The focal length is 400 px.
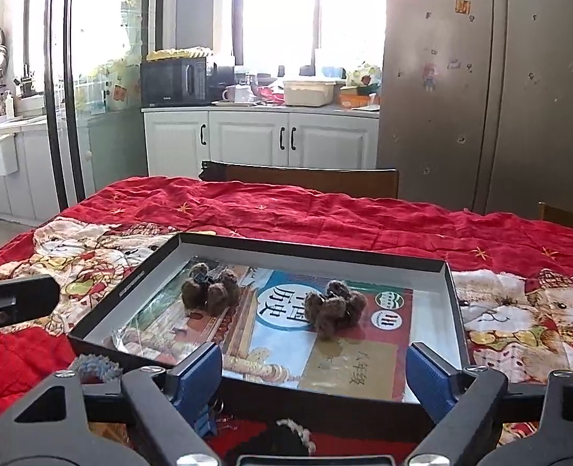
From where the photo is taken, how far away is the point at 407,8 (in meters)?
1.21

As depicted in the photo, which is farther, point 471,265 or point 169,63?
point 169,63

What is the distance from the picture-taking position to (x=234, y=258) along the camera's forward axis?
18.32 inches

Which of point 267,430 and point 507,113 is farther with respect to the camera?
point 507,113

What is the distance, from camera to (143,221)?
61.1 cm

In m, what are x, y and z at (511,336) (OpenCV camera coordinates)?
(0.218, 0.100, 0.333)

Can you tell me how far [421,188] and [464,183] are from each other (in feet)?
0.54

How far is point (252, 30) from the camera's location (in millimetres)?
2245

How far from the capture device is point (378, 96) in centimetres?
181.3

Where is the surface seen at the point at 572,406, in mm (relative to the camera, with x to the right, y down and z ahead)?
(65, 39, 67)

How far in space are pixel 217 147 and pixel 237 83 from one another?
1.466 feet

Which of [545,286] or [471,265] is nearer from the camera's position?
[545,286]

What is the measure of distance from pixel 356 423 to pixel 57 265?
0.44 meters

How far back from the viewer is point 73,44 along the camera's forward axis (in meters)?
1.66

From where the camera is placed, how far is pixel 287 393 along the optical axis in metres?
0.25

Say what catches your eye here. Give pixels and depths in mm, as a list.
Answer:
- shallow black box (317, 252): 442 mm
- book (285, 343): 341 mm
- red-quilted desk (317, 215): 624 mm

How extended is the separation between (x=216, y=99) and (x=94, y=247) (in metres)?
1.72

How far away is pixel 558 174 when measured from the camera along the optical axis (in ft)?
4.01
